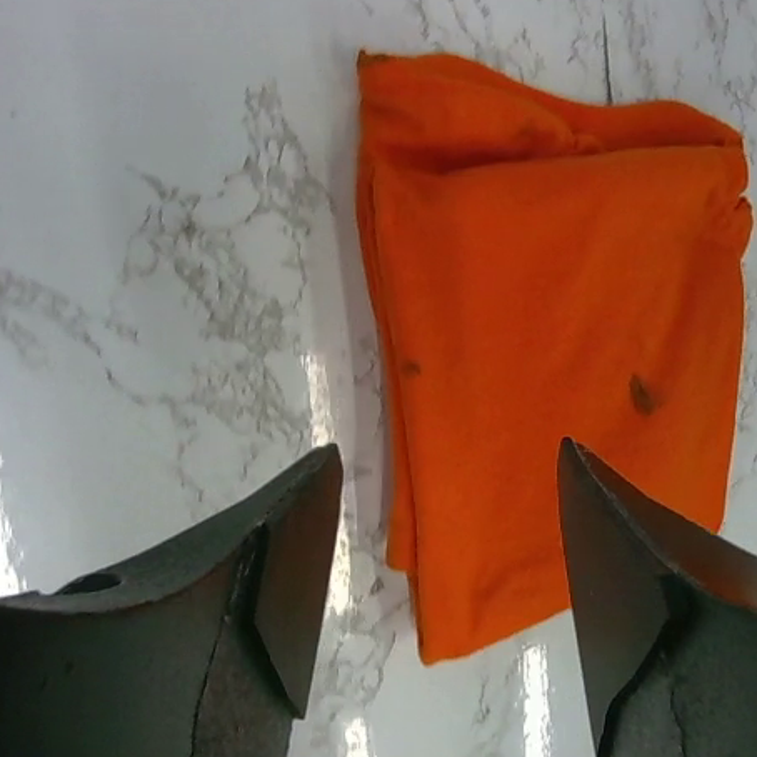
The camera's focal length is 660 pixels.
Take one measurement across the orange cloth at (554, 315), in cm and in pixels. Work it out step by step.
Actual size ≈ 21.8 cm
Opposite edges: (554, 97), (554, 612)
Size in the image = 612 - 97 = 515 px
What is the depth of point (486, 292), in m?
0.24
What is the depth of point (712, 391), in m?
0.31
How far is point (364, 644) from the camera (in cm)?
27.7
